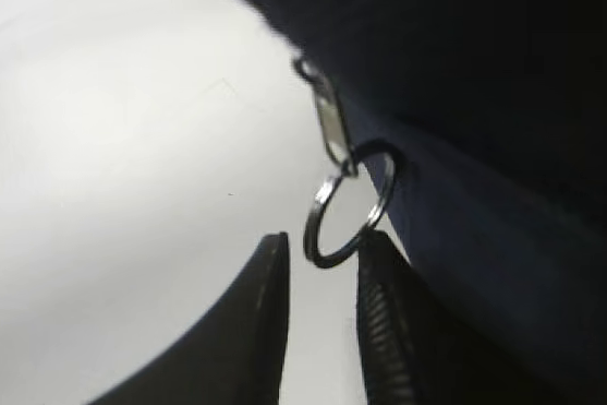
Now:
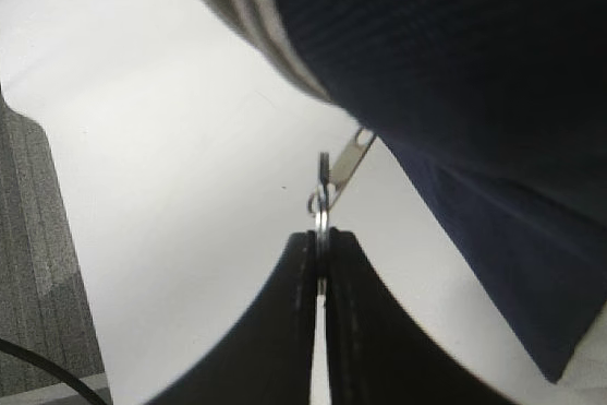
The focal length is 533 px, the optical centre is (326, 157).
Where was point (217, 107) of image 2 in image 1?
[181, 95]
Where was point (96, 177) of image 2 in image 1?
[27, 155]
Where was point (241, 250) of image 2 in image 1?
[168, 264]
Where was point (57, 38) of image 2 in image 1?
[32, 5]
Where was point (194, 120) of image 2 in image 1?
[152, 106]
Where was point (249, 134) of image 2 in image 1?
[209, 129]
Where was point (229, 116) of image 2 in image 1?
[192, 106]
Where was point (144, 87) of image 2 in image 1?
[107, 65]
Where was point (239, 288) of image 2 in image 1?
[153, 312]
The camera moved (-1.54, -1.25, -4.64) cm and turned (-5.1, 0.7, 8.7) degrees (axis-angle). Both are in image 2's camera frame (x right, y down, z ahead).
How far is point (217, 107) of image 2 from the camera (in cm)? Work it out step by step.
Match in image 1: (181, 95)
Lens distortion: small
Corrected for the turn = (181, 95) rotated by (5.1, -0.7, -8.7) degrees = (161, 70)
Shift in x = 161 - 217 = -56 px
Pixels from centre = 161 - 326 = -165 px
Depth = (focal length · move right - pixels from centre · move ahead) / shift = (533 · (-1.54) - (-165) · (-4.64)) / (-56) = (-820.82 - 765.6) / (-56) = -1586.42 / (-56) = 28.3 cm
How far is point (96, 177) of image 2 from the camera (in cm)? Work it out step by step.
Match in image 1: (27, 155)
Lens distortion: small
Corrected for the turn = (27, 155) rotated by (5.1, -0.7, -8.7) degrees = (18, 154)
Shift in x = 18 - 96 = -78 px
Pixels from centre = 18 - 326 = -308 px
Depth = (focal length · move right - pixels from centre · move ahead) / shift = (533 · (-1.54) - (-308) · (-4.64)) / (-78) = (-820.82 - 1429.12) / (-78) = -2249.94 / (-78) = 28.8 cm
